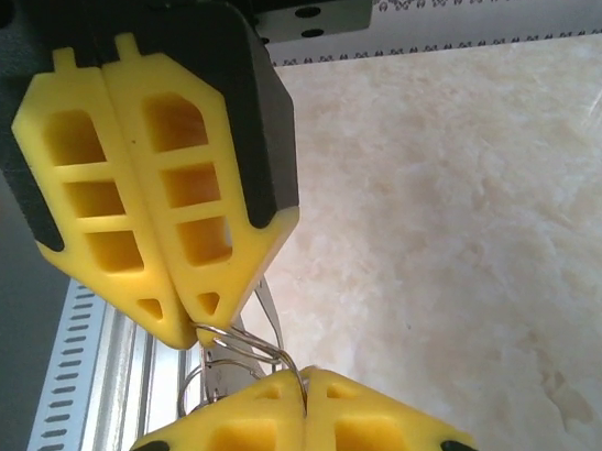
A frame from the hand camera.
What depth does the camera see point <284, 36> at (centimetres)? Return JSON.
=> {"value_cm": 12.5}
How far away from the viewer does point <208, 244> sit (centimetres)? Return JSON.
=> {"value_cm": 9.4}
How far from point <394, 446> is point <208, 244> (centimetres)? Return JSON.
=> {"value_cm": 5.3}
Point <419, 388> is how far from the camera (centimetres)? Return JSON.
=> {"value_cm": 33.4}
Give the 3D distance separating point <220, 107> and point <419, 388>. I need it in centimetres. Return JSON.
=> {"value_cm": 31.8}
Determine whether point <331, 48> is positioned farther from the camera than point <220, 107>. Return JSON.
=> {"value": true}
